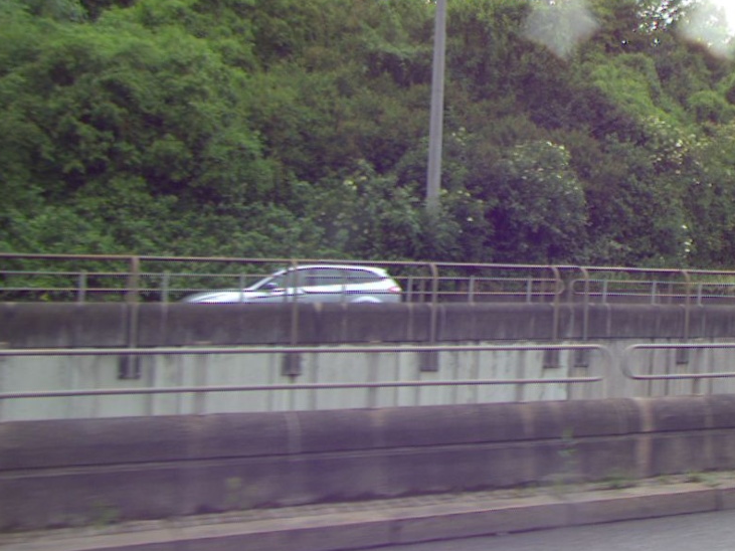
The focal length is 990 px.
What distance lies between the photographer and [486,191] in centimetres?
2595

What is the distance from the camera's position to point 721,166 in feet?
102

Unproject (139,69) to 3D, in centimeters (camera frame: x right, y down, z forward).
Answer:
(-548, -480, 2515)

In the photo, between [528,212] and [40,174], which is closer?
[40,174]

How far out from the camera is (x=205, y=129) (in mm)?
24761

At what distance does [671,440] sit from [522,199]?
767 inches

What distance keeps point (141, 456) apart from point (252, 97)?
20916mm

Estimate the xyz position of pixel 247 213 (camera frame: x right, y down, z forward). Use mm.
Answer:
(-2828, -1436, 24700)

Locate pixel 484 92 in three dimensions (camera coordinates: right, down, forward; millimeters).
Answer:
(3767, -5595, 31387)

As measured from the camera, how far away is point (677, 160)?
3096cm

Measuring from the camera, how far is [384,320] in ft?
53.9

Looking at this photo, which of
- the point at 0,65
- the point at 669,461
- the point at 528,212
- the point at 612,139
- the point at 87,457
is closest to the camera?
the point at 87,457

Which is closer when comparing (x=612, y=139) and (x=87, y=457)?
(x=87, y=457)

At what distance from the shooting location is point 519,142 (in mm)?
27567

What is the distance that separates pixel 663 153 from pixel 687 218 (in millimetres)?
2159

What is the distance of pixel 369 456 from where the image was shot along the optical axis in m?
6.78

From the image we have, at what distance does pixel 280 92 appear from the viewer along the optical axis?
87.3 feet

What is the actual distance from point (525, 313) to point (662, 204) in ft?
44.1

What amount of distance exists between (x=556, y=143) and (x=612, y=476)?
21171 mm

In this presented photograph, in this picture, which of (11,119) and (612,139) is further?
(612,139)

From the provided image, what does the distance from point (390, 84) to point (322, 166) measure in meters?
4.91

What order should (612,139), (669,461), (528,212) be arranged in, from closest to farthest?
(669,461)
(528,212)
(612,139)

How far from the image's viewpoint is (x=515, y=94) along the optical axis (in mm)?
32178
